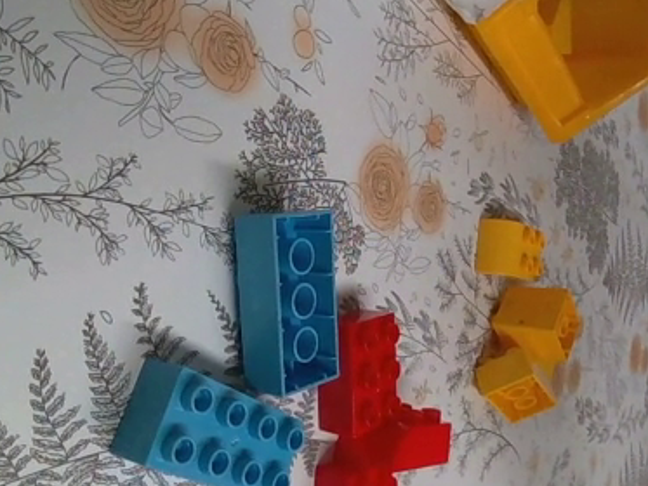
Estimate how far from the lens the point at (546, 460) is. The point at (546, 460) sits about 486 mm away.
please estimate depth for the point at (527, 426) It's about 458 mm away.
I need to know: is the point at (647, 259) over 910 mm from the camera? no
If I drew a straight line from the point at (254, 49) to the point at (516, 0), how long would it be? 137 mm or so.
